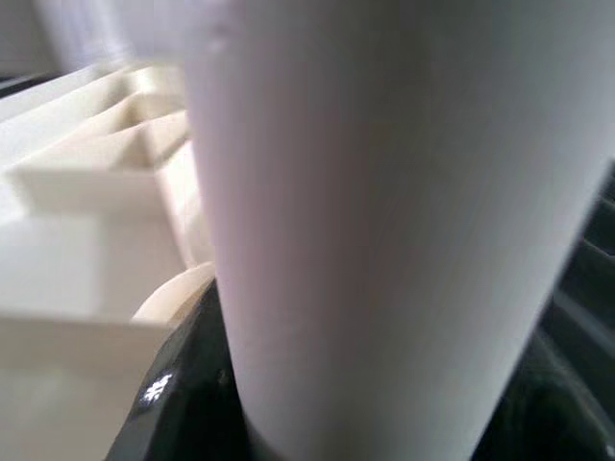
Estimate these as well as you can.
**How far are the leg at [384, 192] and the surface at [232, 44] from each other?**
2.5 cm

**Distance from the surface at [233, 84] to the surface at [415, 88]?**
2.2 cm

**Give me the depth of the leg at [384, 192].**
4.8 cm

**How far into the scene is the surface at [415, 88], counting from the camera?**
4.3 cm

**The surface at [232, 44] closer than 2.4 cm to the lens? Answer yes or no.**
No

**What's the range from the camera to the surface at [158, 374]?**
5.8 cm

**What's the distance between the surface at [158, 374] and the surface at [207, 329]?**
0.9 cm

